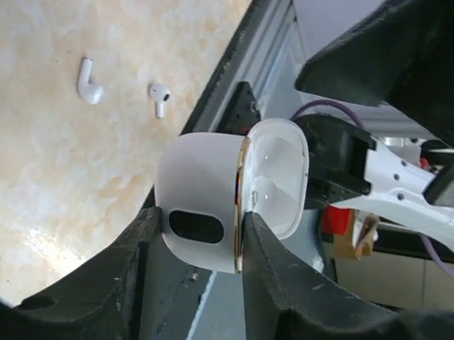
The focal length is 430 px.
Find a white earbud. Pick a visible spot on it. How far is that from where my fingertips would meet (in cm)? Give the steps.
Where the fingertips would meet: pixel (199, 223), depth: about 14.9 cm
White earbud: pixel (91, 90), depth: about 30.3 cm
Ahead = object depth - fingertip depth = 30.3 - 14.9 = 15.4 cm
Right of the fingertips: about -7.6 cm
Down from the fingertips: about -7.4 cm
Straight-line distance = sqrt(ahead^2 + right^2 + down^2) = sqrt(15.4^2 + (-7.6)^2 + (-7.4)^2) = 18.7 cm
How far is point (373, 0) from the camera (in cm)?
60.2
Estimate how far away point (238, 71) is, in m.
0.51
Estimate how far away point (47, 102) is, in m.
0.28
